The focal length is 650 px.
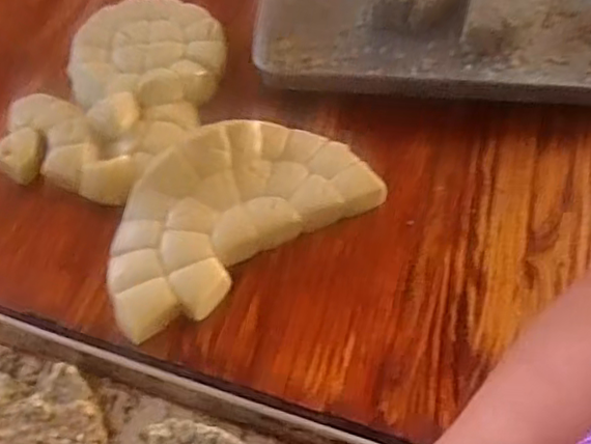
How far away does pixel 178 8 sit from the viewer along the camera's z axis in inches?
37.87

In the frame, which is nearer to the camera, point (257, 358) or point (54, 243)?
point (257, 358)

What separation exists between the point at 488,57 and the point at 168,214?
54.7cm

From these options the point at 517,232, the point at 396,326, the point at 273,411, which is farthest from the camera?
the point at 517,232

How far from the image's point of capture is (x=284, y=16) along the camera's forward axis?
3.686ft

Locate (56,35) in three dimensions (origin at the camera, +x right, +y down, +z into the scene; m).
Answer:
(-0.380, -0.296, 1.007)

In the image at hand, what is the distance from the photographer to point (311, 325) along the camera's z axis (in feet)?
2.311

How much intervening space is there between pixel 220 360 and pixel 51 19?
2.161 feet

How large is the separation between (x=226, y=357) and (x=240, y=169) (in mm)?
217

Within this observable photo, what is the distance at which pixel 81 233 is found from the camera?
2.516ft

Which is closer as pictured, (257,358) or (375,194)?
(257,358)

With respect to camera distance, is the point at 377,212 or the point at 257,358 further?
the point at 377,212

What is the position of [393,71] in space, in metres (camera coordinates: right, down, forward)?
(0.142, -0.222, 0.978)

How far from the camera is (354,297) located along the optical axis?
2.413 ft

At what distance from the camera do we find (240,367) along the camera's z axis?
666 millimetres

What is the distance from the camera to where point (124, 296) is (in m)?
0.665

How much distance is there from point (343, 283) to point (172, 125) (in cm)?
29.9

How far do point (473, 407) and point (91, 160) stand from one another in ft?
1.851

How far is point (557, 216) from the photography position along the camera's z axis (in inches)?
31.94

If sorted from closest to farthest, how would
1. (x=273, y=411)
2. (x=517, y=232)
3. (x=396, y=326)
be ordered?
(x=273, y=411)
(x=396, y=326)
(x=517, y=232)

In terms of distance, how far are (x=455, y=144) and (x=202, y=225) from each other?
0.391m

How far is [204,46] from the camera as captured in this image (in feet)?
3.026

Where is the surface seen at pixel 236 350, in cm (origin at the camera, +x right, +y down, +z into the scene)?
(-6.1, 13.3, 67.5)
